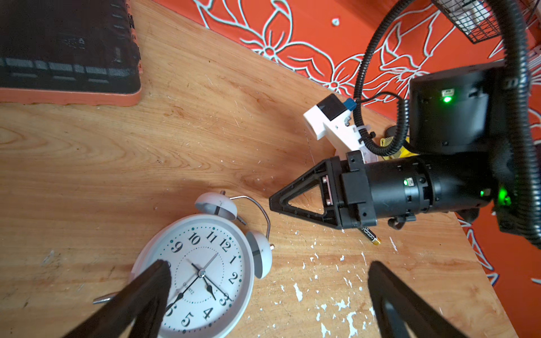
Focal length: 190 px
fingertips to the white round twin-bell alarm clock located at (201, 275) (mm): 113
